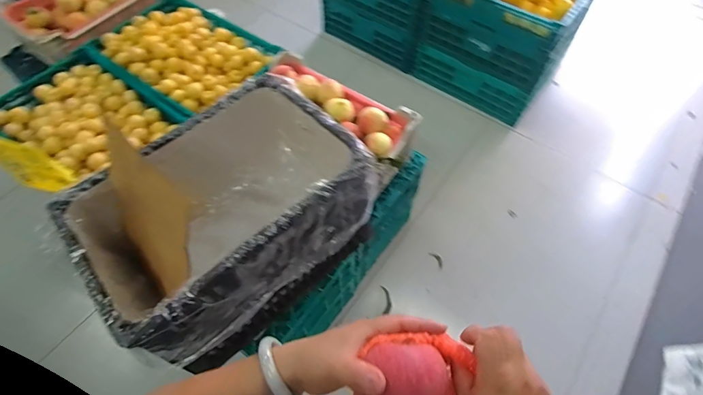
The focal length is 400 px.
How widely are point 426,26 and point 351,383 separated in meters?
1.608

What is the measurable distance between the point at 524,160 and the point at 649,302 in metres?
0.670

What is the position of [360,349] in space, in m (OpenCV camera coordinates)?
(0.008, 0.135, 0.351)

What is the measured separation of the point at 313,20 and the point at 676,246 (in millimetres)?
2197

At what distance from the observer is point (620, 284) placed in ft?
4.422

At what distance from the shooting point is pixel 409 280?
4.767ft

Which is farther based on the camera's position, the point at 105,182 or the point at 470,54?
the point at 470,54

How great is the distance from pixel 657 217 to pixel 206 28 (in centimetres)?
175.8

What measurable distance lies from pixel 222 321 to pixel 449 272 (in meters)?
0.967

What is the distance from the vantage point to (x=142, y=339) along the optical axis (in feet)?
1.839

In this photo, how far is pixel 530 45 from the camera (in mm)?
1438

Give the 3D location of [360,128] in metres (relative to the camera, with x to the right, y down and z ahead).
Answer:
(0.024, -0.192, 1.104)

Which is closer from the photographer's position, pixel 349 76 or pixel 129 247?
pixel 129 247

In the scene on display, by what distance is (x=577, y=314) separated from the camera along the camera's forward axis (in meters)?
1.352

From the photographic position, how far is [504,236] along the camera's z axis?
1493 mm

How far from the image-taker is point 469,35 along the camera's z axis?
1.564 m

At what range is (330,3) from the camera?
197.9 cm

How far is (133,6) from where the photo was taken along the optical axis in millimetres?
1569

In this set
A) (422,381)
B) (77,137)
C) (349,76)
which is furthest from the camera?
(349,76)

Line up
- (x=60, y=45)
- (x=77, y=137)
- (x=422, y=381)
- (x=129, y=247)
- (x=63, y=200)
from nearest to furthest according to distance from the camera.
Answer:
(x=422, y=381)
(x=63, y=200)
(x=129, y=247)
(x=77, y=137)
(x=60, y=45)

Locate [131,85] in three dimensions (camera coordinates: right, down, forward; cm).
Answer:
(-75.2, -38.3, 135.7)

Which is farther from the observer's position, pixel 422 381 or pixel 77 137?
pixel 77 137

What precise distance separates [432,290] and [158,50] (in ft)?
4.224
